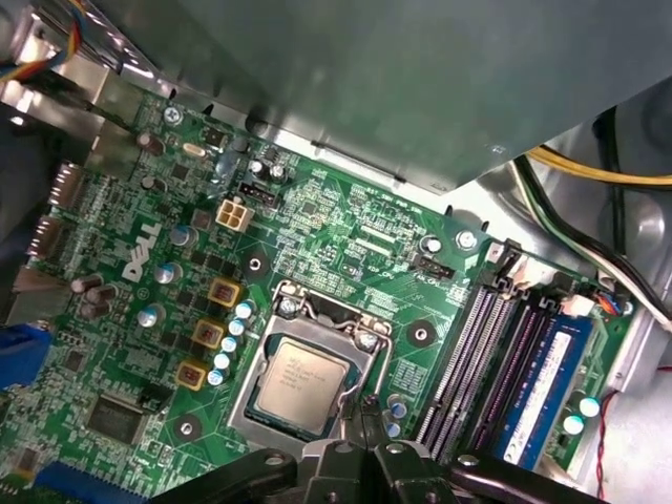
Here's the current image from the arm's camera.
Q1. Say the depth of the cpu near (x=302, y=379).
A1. 0.169m

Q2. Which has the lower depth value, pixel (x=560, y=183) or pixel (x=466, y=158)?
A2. Pixel (x=466, y=158)

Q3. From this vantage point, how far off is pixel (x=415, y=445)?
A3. 0.114m

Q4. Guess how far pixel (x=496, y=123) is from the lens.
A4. 0.094m

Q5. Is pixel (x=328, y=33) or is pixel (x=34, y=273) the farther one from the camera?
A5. Pixel (x=34, y=273)

